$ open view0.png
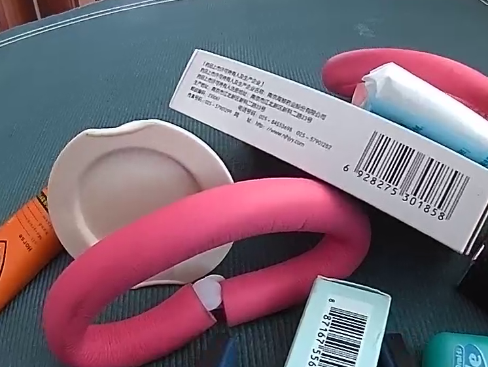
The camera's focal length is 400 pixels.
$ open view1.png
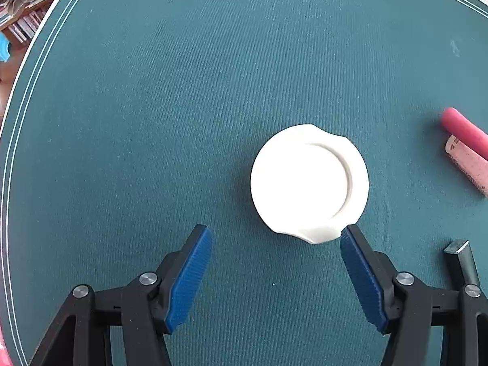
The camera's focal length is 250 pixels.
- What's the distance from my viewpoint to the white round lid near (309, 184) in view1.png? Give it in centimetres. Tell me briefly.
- 13.5 cm from the camera.
